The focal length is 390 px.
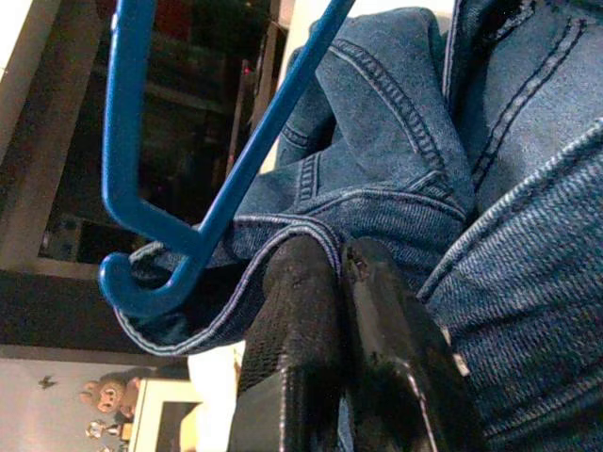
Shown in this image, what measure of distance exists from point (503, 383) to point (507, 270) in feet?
0.083

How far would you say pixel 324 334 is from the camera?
0.201 feet

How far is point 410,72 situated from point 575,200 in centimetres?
10.7

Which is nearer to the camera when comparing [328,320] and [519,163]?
[328,320]

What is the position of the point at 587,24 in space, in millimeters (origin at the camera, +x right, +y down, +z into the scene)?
(101, -73, 135)

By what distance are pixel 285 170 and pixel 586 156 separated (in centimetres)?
15.1

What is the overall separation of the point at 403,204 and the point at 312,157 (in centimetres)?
9.2

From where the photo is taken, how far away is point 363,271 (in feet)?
0.245

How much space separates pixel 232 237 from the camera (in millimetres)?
112

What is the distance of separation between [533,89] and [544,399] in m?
0.111

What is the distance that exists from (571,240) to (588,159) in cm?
1.7

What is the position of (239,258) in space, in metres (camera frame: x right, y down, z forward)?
(-0.019, 0.009, 0.111)

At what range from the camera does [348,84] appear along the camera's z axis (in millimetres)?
178

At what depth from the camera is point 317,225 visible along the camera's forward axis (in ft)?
0.318

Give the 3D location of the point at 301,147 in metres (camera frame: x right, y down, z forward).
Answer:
(-0.003, -0.052, 0.246)

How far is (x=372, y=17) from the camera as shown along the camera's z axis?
18.7 centimetres

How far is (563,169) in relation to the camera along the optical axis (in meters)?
0.079

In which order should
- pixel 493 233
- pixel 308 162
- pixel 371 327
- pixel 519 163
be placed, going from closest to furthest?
pixel 371 327 < pixel 493 233 < pixel 519 163 < pixel 308 162

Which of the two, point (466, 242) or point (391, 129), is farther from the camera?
point (391, 129)

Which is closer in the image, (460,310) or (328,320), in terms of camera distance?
(328,320)

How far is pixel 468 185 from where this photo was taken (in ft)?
0.467

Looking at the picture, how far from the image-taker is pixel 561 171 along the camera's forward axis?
0.079 metres

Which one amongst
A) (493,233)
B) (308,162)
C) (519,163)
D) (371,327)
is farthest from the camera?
(308,162)
